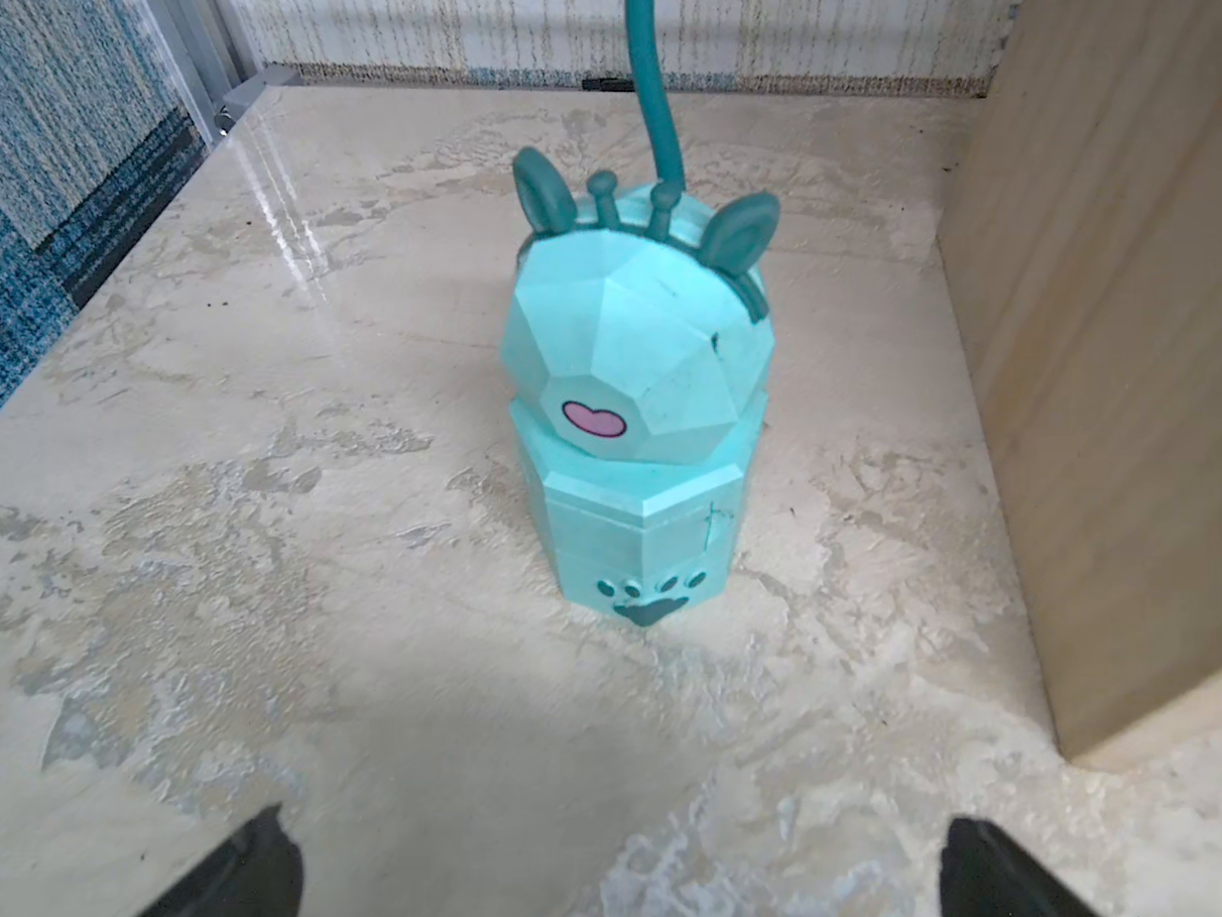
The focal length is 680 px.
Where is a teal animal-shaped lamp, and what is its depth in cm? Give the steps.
Pixel: (639, 340)
Edge pixels: (525, 244), (759, 259)
Apparent size = sqrt((759 - 525)^2 + (259 - 244)^2) = 234 px
Actual size ≈ 4.6 cm
Distance from the camera = focal length * actual size / apparent size = 680 * 4.6 / 234 = 13.4 cm
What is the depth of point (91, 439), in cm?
23.3
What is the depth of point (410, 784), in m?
0.16
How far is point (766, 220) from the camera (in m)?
0.12
